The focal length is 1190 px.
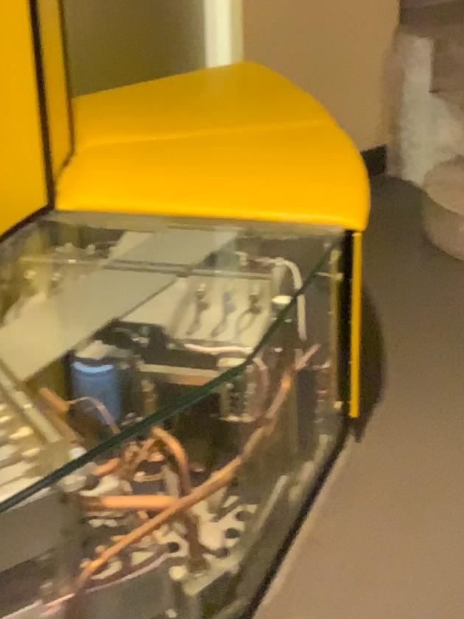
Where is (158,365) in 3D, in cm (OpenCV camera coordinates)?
(-12, 9, 193)

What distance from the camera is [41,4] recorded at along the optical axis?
206 centimetres

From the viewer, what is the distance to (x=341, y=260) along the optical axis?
228 centimetres

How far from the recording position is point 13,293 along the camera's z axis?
7.01 feet

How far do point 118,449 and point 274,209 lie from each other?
57cm

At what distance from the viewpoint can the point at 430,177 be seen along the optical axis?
125 inches

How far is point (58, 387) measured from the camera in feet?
6.05

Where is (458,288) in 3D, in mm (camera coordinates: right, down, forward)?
(560, -54, 2960)

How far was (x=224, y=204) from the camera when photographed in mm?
2231

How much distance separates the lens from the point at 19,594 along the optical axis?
1.66 meters

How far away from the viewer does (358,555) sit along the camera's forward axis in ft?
7.05

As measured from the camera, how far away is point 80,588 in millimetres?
1762

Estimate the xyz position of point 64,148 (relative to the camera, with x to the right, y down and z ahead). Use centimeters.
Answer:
(-35, -33, 243)
